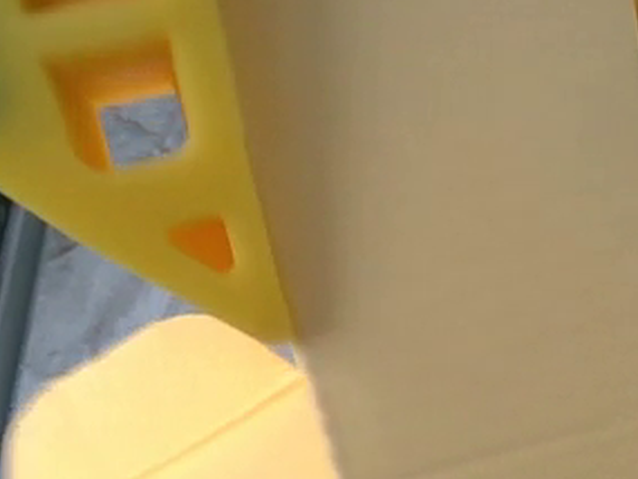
- distance from camera to the spot at pixel [587, 354]: 90 millimeters
- direct distance the spot at pixel [419, 247]–the spot at pixel [258, 124]: 20 millimeters
- 3D distance between the spot at pixel [397, 377] and the spot at pixel [240, 144]: 29 millimeters
- the spot at pixel [560, 397]–the spot at pixel [587, 354] distance: 5 millimeters
- the spot at pixel [249, 242] depth estimate: 82 millimeters
